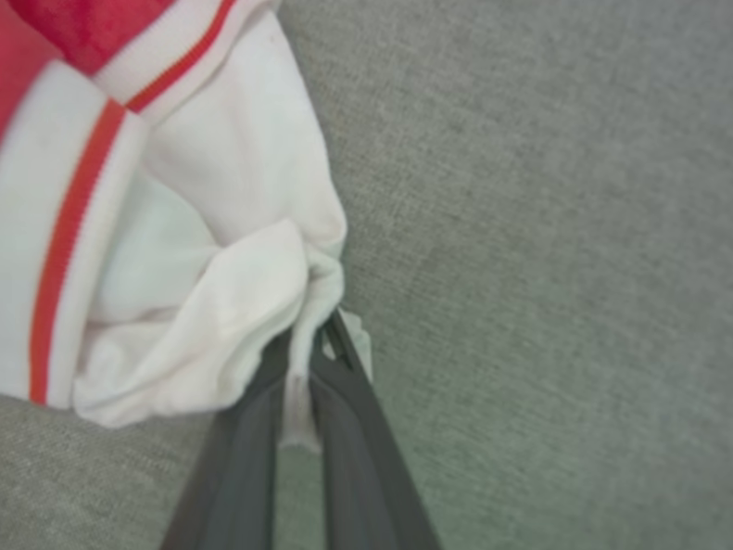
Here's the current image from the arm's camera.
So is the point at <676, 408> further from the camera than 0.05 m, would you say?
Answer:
yes
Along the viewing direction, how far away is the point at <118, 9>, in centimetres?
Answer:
Looks like 9.2 cm.
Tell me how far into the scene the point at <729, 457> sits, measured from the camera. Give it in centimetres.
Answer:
About 12.0 cm from the camera.
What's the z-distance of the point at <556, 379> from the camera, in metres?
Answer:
0.113 m.
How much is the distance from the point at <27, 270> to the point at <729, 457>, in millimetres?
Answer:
It's about 161 mm.
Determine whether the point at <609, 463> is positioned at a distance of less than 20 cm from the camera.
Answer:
yes
